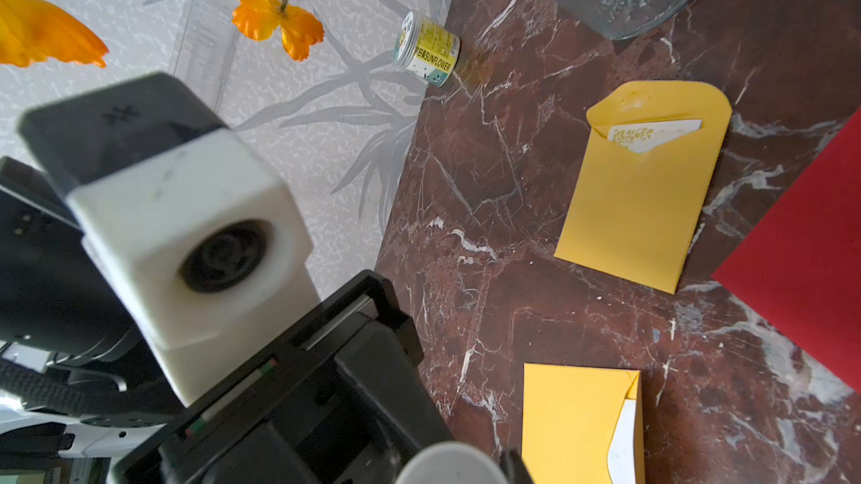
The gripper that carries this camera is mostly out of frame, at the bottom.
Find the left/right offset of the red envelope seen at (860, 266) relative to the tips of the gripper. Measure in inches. right 7 in
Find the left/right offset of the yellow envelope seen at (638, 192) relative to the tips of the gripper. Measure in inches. right 5 in
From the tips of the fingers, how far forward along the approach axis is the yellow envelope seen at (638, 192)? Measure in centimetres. 20 cm
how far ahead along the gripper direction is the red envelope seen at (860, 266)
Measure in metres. 0.09 m
